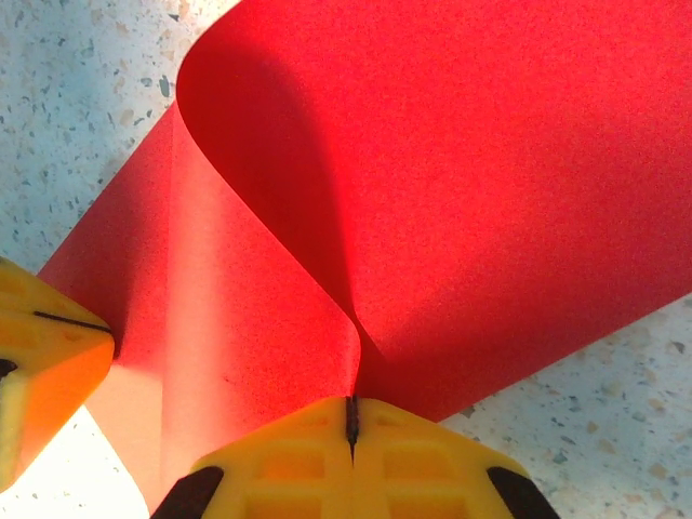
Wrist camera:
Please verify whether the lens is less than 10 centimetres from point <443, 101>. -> Yes.
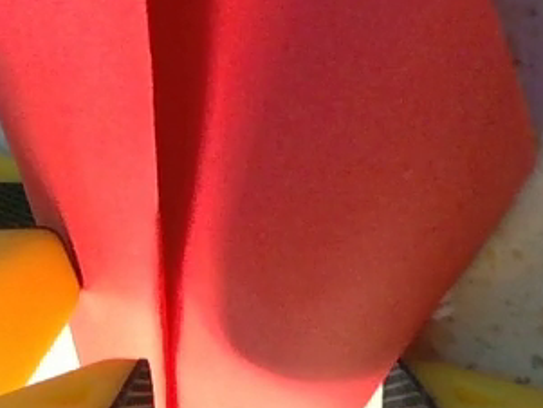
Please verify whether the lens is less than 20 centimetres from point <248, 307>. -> Yes.
